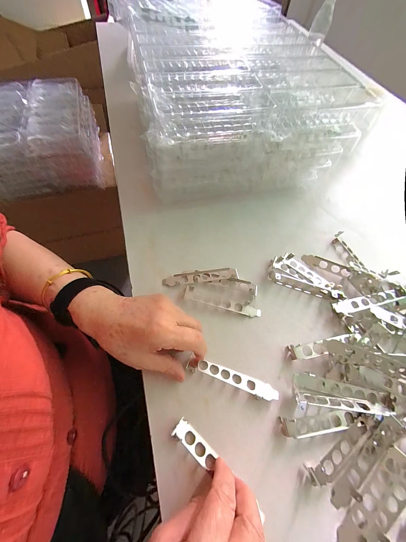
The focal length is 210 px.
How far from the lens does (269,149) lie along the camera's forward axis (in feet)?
1.136

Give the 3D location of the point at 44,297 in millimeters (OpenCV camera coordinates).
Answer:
(-200, 32, 263)

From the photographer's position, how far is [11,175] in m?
0.617

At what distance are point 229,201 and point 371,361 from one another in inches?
13.34

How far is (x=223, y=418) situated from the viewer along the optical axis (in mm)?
271

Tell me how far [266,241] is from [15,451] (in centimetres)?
39.7

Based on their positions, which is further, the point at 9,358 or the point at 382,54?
the point at 382,54

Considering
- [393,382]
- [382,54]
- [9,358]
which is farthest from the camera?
[382,54]

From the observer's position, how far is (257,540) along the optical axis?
0.593ft

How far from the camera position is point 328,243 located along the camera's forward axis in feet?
1.299

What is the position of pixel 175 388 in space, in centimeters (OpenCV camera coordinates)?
(-3.6, 14.9, 27.8)

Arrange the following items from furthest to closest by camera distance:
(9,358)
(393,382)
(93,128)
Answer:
(93,128)
(393,382)
(9,358)

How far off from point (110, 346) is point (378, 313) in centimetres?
37.5

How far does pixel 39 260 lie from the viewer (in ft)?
0.911

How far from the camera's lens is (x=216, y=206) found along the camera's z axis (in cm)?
42.1

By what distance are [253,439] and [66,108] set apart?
0.951 metres

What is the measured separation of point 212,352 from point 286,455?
0.446ft

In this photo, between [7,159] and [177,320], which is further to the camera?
[7,159]

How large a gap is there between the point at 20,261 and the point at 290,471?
41.3cm

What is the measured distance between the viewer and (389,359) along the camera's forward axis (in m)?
0.291

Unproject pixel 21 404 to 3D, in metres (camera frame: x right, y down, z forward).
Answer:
(-0.142, 0.104, 0.166)

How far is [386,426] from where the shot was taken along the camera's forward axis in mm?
268

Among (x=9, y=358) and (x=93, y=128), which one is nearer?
(x=9, y=358)
